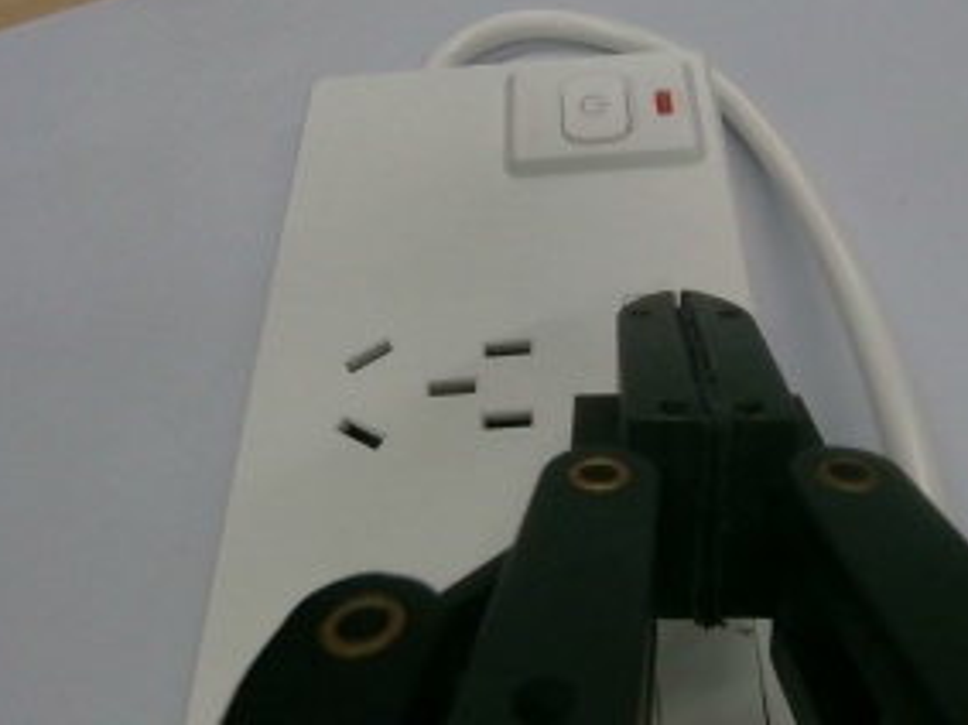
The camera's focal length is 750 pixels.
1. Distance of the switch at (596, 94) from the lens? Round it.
15 centimetres
